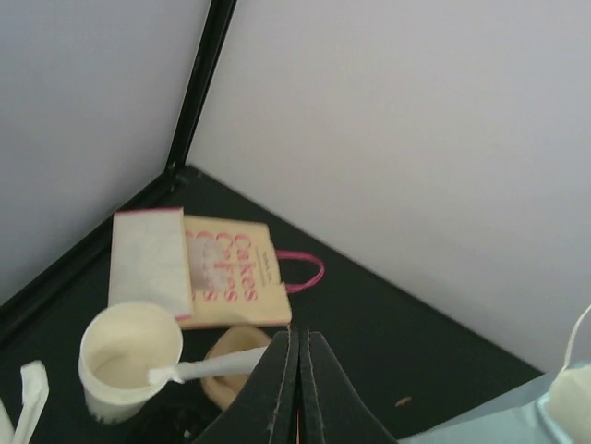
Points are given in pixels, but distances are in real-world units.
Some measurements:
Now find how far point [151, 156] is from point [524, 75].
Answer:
The direct distance between point [524, 75] and point [151, 156] works out to 24.6 inches.
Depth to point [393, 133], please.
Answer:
Measured from the camera, point [393, 133] is 24.6 inches away.
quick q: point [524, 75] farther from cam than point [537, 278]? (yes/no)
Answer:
no
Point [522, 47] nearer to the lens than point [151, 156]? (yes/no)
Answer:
yes
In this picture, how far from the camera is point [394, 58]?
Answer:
In camera coordinates, point [394, 58] has a depth of 21.9 inches.
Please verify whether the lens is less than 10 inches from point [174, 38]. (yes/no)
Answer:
no
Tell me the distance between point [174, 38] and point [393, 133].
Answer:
As the crow flies, point [174, 38] to point [393, 133] is 14.9 inches.
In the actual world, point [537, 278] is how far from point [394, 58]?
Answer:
The distance from point [537, 278] to point [394, 58] is 20.1 inches.
